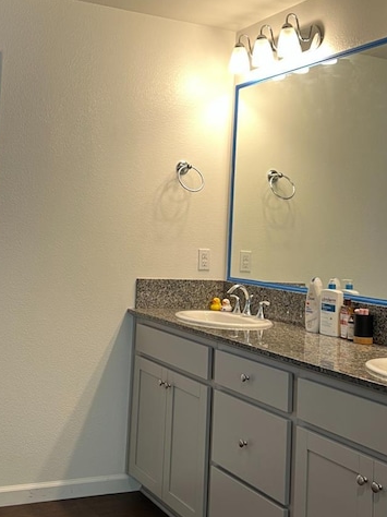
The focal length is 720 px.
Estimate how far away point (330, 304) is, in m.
2.93
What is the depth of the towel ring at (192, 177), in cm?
370.5
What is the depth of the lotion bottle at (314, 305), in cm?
302.9
